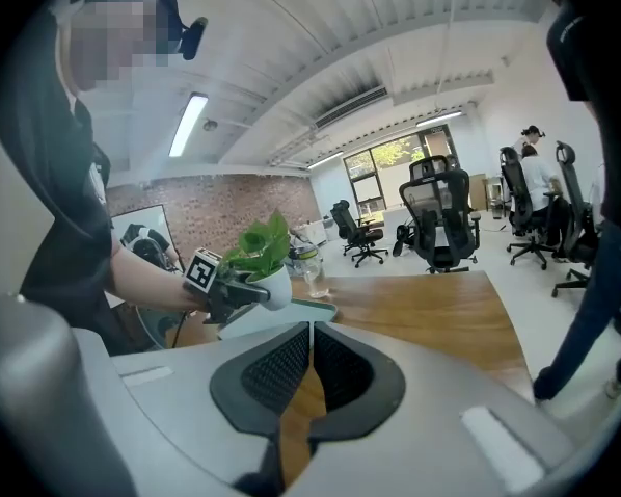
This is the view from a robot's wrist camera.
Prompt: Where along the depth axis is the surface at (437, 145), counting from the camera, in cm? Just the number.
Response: 314.1

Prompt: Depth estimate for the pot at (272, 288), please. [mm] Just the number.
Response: 324

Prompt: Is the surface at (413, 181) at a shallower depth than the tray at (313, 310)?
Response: No

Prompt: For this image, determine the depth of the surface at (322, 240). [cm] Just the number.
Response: 489.9

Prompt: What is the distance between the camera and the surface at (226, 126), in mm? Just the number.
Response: 2016

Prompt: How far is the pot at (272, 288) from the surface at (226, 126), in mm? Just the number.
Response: 3017

